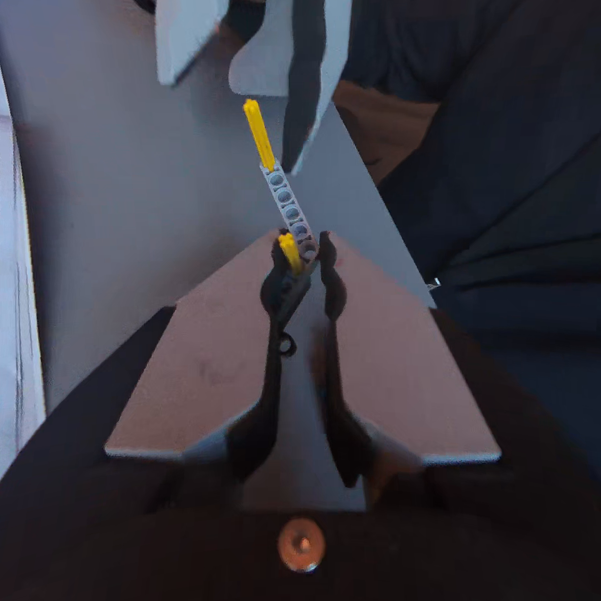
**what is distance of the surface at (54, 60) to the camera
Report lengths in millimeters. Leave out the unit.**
206

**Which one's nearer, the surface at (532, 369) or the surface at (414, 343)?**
surface at (414, 343)

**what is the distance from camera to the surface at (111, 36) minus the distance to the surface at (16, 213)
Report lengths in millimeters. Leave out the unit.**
90

